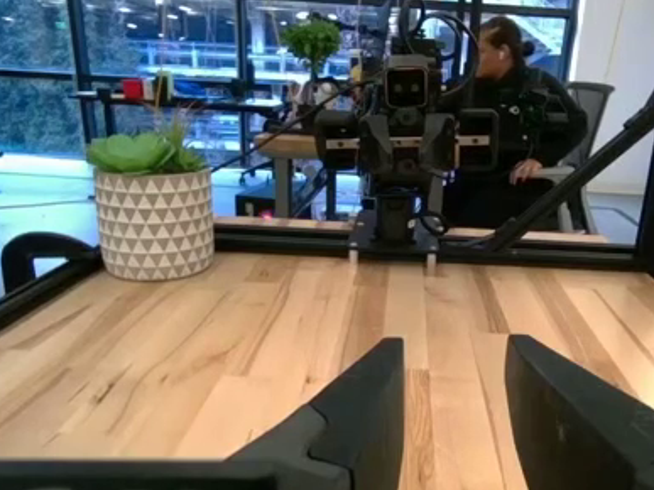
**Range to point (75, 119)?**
about 440.1 cm

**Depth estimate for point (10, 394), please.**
about 45.7 cm

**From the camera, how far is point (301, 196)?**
about 236.7 cm

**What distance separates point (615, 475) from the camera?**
about 5.8 cm

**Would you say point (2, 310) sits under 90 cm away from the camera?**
yep

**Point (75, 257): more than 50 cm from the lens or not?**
yep

